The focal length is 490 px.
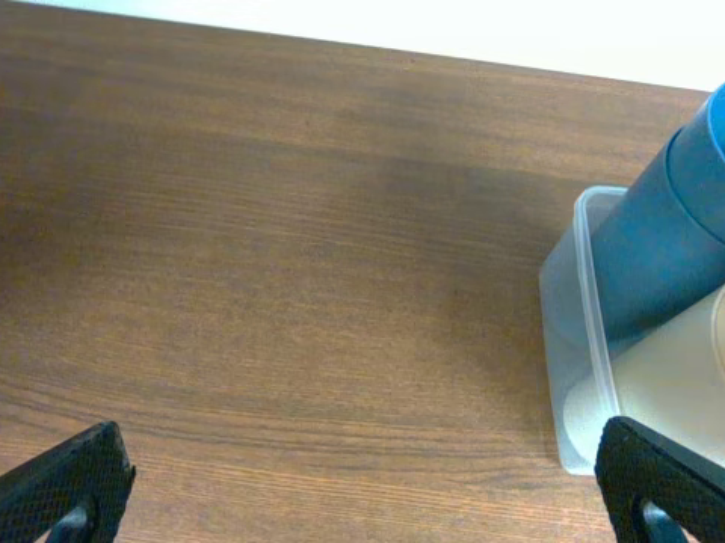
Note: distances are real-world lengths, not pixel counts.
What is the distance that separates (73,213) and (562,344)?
399 millimetres

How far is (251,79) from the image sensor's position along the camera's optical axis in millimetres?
486

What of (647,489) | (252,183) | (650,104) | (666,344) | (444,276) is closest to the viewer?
(647,489)

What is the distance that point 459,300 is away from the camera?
0.391 m

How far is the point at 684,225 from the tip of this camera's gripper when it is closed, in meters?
0.220

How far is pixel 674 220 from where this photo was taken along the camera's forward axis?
0.242m

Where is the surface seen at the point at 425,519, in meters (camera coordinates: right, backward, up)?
(0.041, -0.318, -0.163)

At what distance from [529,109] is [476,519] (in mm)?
381

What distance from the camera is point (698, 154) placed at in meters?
0.224

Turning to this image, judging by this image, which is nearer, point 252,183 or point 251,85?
point 252,183

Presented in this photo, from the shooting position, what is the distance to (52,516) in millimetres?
73

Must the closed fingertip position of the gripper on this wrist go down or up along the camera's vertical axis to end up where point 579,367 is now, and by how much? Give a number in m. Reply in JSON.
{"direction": "down", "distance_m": 0.027}

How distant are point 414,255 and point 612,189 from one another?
0.507ft

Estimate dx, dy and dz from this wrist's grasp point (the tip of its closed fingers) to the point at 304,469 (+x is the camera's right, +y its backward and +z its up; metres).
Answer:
(-0.039, -0.232, -0.099)

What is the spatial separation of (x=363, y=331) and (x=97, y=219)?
9.33 inches

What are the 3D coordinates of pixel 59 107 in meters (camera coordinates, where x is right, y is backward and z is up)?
(-0.281, -0.454, 0.152)

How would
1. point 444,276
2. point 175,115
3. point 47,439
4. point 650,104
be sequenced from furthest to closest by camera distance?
point 650,104, point 175,115, point 444,276, point 47,439

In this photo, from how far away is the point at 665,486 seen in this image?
7.5cm

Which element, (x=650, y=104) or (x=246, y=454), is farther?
(x=650, y=104)

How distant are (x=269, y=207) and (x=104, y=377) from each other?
181mm

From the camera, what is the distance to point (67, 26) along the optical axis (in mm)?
503

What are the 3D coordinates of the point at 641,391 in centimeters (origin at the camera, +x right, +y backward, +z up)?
(14.8, -25.7, -6.4)

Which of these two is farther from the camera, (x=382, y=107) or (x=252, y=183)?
(x=382, y=107)

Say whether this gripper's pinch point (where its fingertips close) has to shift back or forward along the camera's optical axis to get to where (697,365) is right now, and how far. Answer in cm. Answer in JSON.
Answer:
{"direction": "forward", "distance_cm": 12.0}

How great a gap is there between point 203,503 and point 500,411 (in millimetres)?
212

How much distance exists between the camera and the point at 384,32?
50.6cm

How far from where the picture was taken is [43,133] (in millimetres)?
440
